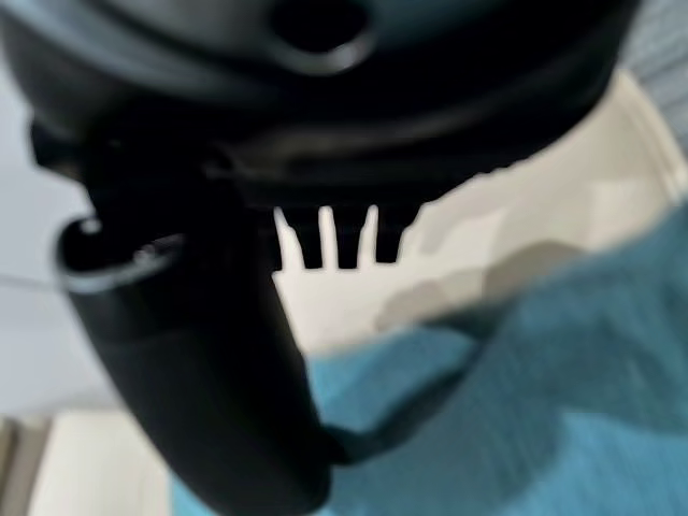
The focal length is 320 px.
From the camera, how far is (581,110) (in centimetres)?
5.9

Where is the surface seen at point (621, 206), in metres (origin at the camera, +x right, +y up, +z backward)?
(0.127, 0.028, -0.147)

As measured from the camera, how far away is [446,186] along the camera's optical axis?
7.2cm

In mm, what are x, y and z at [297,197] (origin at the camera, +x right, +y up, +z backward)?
(-11, 16, -74)

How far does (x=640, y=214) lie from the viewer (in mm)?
144

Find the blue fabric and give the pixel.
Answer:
(560,398)

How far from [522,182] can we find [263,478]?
179mm

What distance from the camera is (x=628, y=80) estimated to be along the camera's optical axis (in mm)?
162

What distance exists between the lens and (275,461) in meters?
0.09

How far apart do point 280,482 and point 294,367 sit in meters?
0.04

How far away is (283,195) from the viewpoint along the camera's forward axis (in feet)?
0.24

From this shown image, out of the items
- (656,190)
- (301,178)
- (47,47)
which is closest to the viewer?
(47,47)

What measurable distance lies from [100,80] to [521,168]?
187 mm

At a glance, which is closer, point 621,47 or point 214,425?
point 621,47

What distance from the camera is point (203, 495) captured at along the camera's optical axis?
0.09 m

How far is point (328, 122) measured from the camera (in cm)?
5.0

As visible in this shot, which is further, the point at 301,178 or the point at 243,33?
the point at 301,178

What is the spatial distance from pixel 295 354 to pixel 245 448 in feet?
0.09
